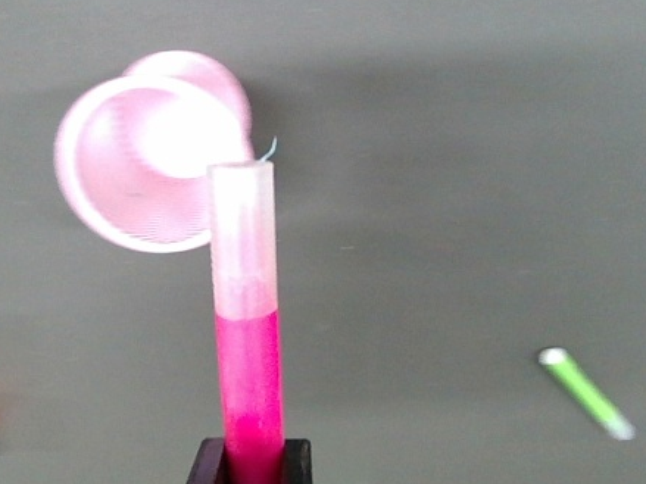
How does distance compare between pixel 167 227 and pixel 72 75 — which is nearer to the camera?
pixel 167 227

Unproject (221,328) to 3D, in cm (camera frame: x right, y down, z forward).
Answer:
(-2.4, 2.1, 13.5)

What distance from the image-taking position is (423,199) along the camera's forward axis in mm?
405

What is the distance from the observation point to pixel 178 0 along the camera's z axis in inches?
13.14

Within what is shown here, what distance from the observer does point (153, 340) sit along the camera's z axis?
0.44m

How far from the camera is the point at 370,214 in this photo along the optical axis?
1.332ft

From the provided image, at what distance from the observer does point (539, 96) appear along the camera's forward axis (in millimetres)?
380

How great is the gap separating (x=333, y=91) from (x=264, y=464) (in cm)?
27.1

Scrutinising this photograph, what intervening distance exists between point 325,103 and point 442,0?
9.0 cm

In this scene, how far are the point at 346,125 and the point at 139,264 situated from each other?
17.6 cm

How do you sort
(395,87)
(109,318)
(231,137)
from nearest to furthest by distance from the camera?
(231,137), (395,87), (109,318)

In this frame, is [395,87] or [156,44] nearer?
[156,44]

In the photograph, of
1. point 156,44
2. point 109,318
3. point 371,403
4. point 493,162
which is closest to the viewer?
point 156,44

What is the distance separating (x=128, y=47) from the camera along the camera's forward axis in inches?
13.47

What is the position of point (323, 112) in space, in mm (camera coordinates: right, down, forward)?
(-1, -82, 371)

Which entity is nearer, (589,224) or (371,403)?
(589,224)

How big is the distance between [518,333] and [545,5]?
24.3 cm

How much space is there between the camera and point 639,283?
0.45m

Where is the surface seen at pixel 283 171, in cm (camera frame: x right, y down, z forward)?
(-2.7, -4.7, 38.6)

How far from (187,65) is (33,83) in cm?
9.9

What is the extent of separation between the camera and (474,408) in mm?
499

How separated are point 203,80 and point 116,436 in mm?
322

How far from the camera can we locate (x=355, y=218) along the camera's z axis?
16.01 inches
